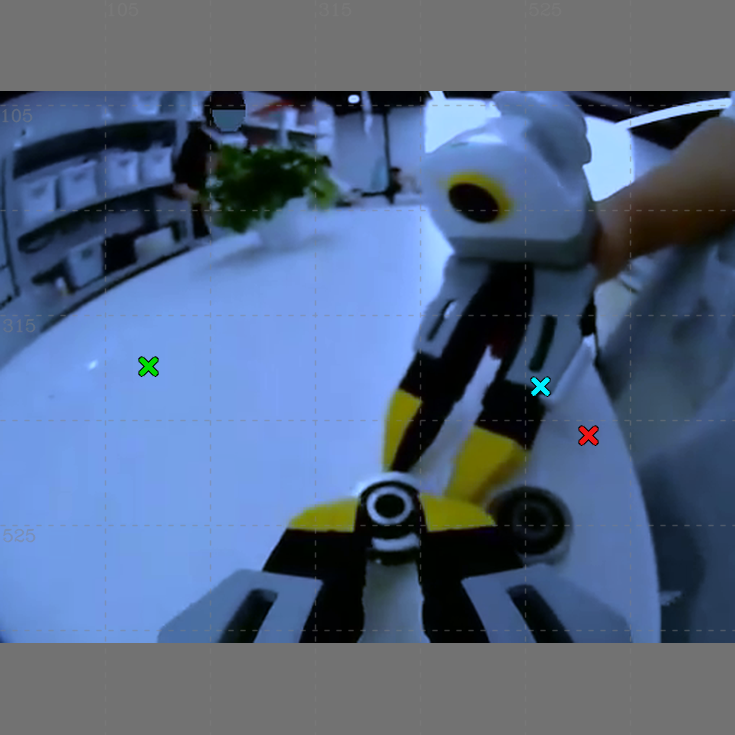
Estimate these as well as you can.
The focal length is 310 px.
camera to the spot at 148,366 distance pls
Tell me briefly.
About 283 millimetres from the camera.
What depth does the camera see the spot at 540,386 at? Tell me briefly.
I'd estimate 109 millimetres.
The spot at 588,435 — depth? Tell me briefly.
I'd say 161 millimetres.
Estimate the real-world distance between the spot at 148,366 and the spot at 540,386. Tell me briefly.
Somewhere around 361 millimetres.
